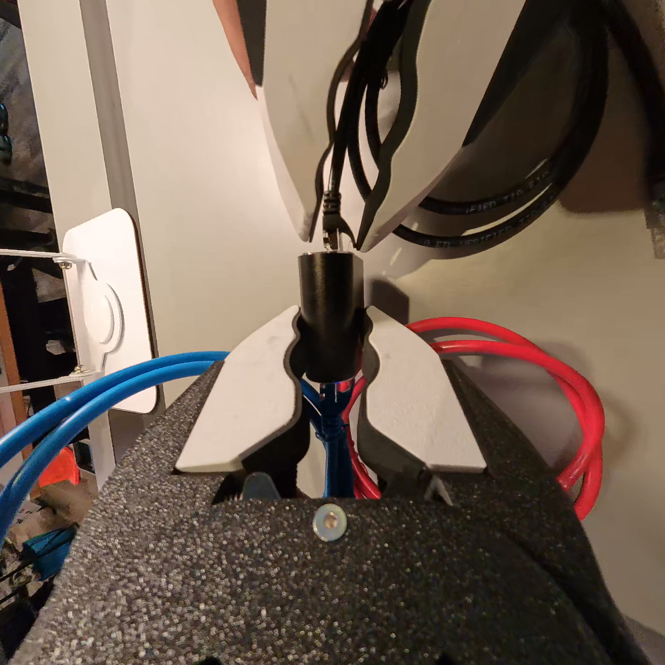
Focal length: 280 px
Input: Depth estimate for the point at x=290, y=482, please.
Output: around 14.3 cm
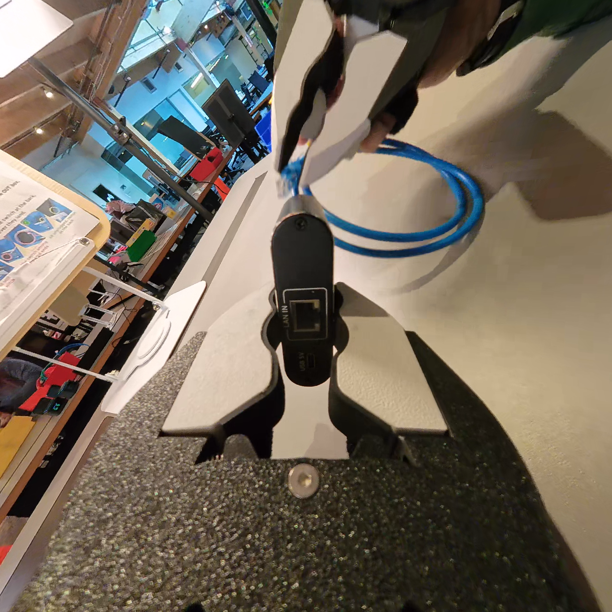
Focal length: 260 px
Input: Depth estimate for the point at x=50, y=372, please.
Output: around 143.7 cm
